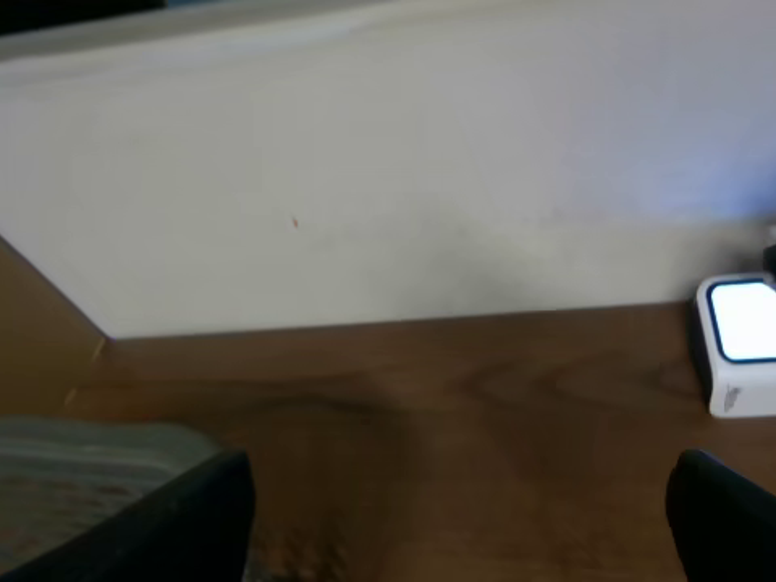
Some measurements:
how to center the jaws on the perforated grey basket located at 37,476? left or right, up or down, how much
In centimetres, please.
left by 24.5 / down by 15.8

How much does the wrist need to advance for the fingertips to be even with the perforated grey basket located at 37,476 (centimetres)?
15.4

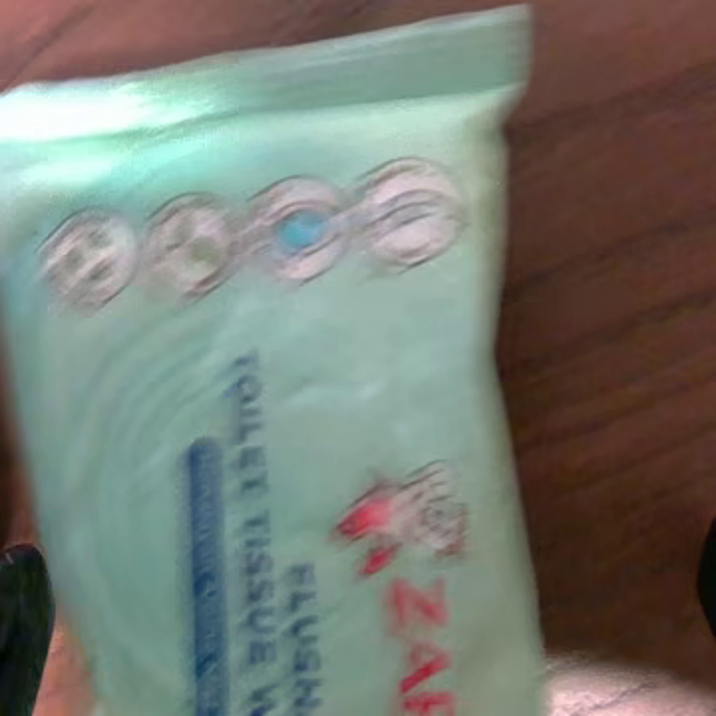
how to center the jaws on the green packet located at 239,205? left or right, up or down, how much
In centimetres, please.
left by 2.0 / up by 4.9

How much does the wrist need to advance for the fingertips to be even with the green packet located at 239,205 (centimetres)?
3.5

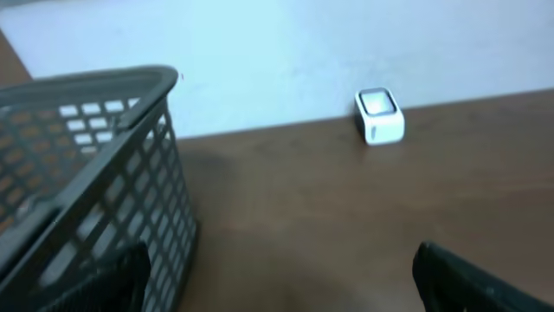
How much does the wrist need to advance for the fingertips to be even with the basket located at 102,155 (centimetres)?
12.0

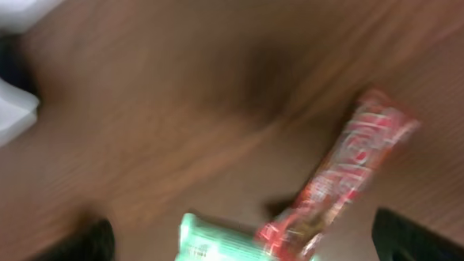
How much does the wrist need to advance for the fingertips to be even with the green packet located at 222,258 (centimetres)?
10.0

